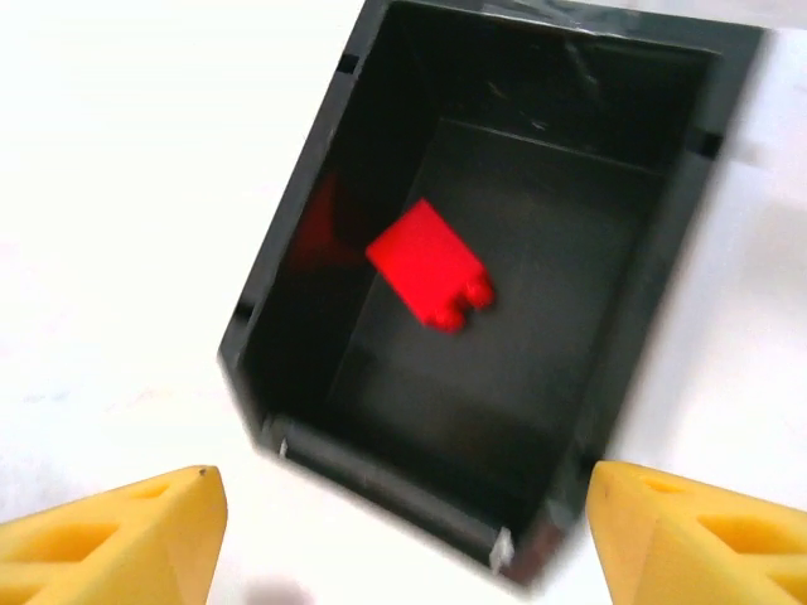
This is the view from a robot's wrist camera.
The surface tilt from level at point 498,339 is 0 deg.
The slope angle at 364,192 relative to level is 87 deg.
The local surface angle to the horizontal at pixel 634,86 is 88 deg.
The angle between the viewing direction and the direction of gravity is 19 deg.
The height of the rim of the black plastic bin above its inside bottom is 0.074 m.
